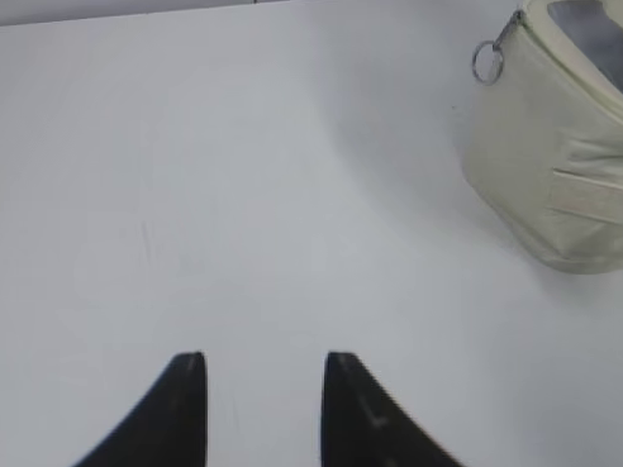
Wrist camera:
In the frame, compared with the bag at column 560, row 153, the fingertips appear lower.
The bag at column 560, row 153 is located 0.321 m from the end effector's fingertips.
